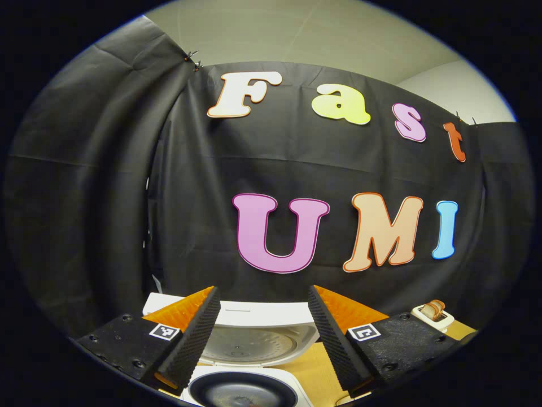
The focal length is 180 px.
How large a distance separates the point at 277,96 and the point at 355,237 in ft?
2.310

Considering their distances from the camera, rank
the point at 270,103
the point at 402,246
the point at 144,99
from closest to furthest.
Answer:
1. the point at 144,99
2. the point at 402,246
3. the point at 270,103

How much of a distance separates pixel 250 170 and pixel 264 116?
26.7 cm

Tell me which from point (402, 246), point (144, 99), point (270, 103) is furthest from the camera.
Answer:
point (270, 103)

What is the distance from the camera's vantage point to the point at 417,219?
544 mm

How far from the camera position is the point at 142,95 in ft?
1.330

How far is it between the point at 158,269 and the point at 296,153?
2.301 feet

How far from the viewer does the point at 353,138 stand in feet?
1.951

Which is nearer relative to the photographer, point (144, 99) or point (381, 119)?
point (144, 99)

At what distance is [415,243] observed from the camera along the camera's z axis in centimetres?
54.8

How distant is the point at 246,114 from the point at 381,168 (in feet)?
1.903

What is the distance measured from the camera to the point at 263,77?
2.218ft

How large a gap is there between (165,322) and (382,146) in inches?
31.09

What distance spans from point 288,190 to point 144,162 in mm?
526

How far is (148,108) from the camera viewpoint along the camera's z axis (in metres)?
0.471

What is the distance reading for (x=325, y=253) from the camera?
563 mm

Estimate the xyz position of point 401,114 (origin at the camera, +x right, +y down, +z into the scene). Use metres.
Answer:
(0.630, -0.484, 0.590)

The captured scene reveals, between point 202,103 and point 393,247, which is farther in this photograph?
point 202,103

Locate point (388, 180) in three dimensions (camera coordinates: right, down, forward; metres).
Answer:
(0.438, -0.098, 0.567)

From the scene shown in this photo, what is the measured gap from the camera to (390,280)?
0.552 meters

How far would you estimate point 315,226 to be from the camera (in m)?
0.565

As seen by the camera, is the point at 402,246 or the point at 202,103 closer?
the point at 402,246

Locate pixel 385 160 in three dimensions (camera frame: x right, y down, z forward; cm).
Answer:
(44.1, -18.6, 57.4)
